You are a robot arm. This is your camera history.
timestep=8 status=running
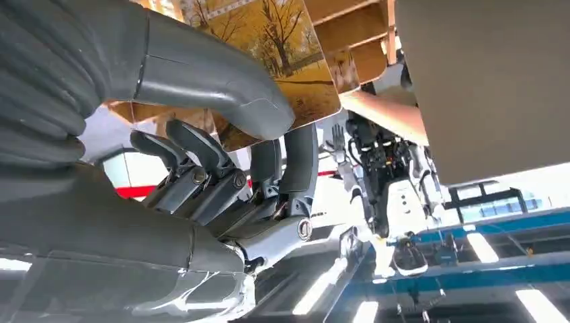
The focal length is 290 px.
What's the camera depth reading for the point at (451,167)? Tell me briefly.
0.27 metres.

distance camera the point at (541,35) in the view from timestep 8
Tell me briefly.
Maybe 0.27 metres.

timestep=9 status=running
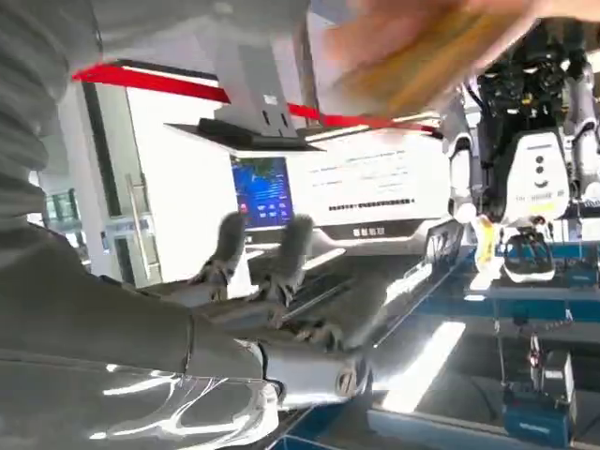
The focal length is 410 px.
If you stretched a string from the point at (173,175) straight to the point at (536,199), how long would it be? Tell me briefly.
2.62 metres

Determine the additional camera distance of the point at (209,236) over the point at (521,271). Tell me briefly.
The gap is 1.78 metres.

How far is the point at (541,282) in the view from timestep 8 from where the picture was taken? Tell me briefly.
Approximately 3.48 metres.

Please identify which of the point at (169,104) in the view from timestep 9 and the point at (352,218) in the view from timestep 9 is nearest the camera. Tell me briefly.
The nearer one is the point at (169,104) in the view from timestep 9.

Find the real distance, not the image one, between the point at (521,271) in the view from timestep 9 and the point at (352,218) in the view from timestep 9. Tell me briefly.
Just about 5.99 metres.

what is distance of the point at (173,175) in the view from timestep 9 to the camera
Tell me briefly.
About 3.31 metres from the camera.

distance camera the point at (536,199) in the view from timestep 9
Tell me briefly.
Estimated at 1.66 metres.

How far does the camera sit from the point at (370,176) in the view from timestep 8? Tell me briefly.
It's about 2.09 metres away.

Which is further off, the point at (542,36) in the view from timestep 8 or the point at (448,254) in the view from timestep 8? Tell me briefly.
That's the point at (448,254) in the view from timestep 8.

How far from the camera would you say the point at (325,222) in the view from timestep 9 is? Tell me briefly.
8.10 metres.

